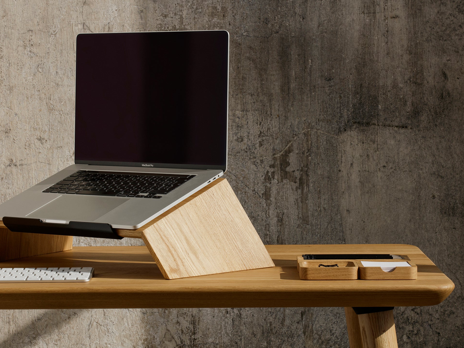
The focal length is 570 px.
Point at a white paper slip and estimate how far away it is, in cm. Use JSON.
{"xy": [385, 265], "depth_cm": 84.9}
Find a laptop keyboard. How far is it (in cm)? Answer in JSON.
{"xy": [119, 184], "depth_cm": 95.9}
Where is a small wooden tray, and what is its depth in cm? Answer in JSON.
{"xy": [327, 272], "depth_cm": 83.4}
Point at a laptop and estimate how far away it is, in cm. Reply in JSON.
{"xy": [134, 134], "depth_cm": 105.5}
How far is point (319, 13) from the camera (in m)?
1.404
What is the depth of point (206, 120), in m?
1.008
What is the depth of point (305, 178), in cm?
141.4
